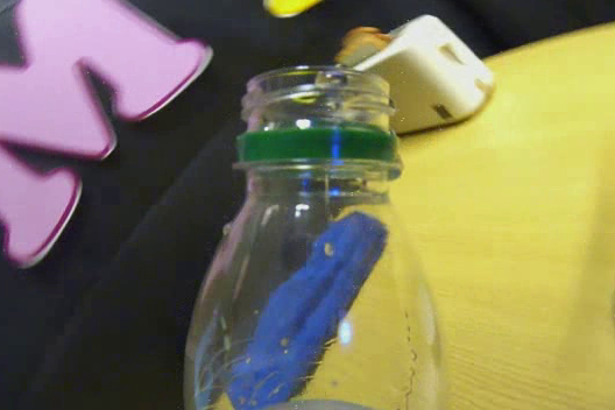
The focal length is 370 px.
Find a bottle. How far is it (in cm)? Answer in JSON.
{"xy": [313, 404], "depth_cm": 7.1}
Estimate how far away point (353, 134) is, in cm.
7.1
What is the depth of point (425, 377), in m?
0.076
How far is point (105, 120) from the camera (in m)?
0.371
